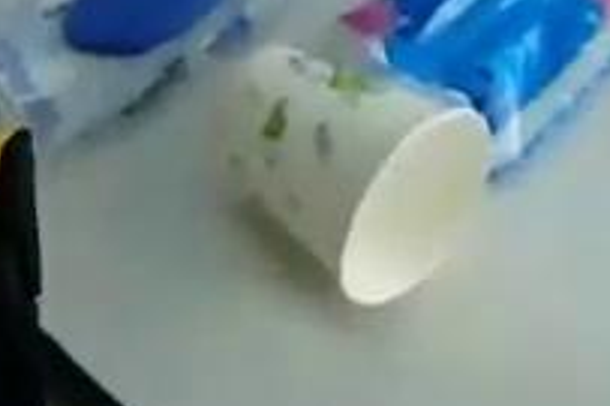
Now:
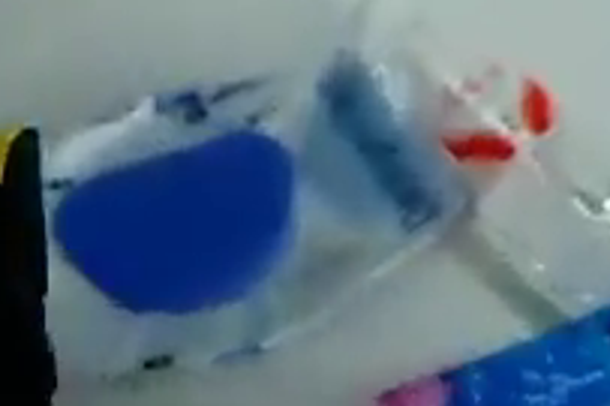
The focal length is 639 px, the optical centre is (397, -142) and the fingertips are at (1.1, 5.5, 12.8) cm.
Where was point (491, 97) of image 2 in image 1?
out of view
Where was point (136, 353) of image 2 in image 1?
[153, 72]
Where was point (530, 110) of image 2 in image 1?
out of view
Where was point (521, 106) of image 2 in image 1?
out of view
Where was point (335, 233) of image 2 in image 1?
out of view
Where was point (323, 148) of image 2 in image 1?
out of view
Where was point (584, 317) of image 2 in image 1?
out of view
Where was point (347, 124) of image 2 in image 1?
out of view
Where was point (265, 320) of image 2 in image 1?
[239, 3]
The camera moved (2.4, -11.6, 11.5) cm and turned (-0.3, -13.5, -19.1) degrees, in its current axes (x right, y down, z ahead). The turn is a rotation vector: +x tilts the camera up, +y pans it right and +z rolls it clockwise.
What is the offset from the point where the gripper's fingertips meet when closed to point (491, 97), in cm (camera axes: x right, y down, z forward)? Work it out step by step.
Same point in image 1: out of view, so can't triangulate
Depth: about 22.8 cm
Right of the camera: about 3.5 cm
Down from the camera: about 9.1 cm
Offset = (right, down, depth) - fingertips = (3.5, 9.1, 22.8) - (1.1, 5.5, 12.8) = (2.4, 3.6, 10.0) cm
Would closing now pinch that exact spot? no
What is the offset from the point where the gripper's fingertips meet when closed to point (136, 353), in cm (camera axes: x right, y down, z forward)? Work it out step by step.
Same point in image 1: (153, 72)
Lens distortion: too large to triangulate
Depth: about 16.5 cm
Right of the camera: about -9.5 cm
Down from the camera: about 18.0 cm
Offset = (right, down, depth) - fingertips = (-9.5, 18.0, 16.5) - (1.1, 5.5, 12.8) = (-10.6, 12.5, 3.7) cm
Would closing now pinch that exact spot? no
